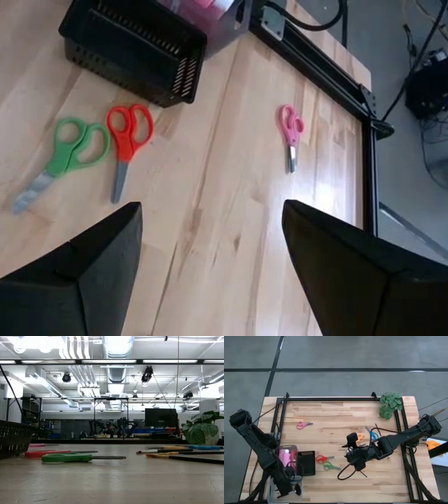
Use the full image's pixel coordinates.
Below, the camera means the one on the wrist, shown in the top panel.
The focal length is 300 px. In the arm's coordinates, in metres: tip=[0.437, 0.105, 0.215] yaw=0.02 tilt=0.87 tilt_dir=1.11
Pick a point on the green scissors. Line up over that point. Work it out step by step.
Green scissors: at (66, 153)
Where the gripper would land: (90, 260)
Error right in the picture ≈ -0.039 m
Error up in the picture ≈ 0.101 m
Picture right, in the arm's axes = (cos(yaw), sin(yaw)) = (cos(0.02), sin(0.02)) = (1.000, 0.020)
Picture up, in the arm's axes = (-sin(yaw), cos(yaw)) = (-0.020, 1.000)
Move = error right × picture right + error up × picture up = -0.039 × (1.000, 0.020) + 0.101 × (-0.020, 1.000) = (-0.041, 0.100) m
Target = tip + move = (0.437, 0.105) + (-0.041, 0.100) = (0.396, 0.205) m
Length of the move = √((-0.041)² + 0.100²) = 0.108 m
Lined up to begin with (within 0.02 m)? 0.108 ≥ 0.02, so no
